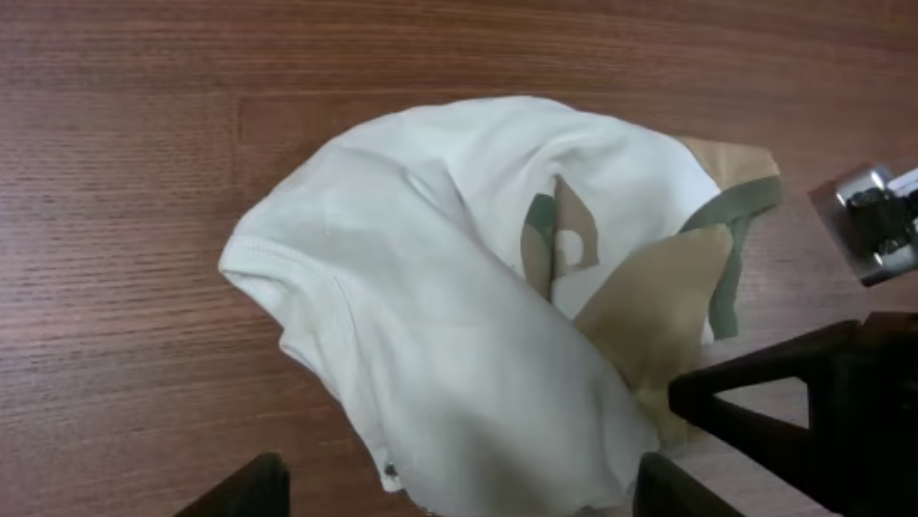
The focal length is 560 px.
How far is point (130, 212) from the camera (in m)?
0.220
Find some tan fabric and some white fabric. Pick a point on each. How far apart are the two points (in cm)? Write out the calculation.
Tan fabric: pixel (642, 316), depth ≈ 25.9 cm
White fabric: pixel (372, 251), depth ≈ 21.0 cm
Difference in the image plane ≈ 12.1 cm
Depth difference = 25.9 - 21.0 = 4.9 cm
Total distance = √(difference in the image plane² + depth difference²) = √(12.1² + 4.9²) = 13.1 cm
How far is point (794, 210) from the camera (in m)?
0.316
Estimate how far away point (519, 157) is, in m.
0.257
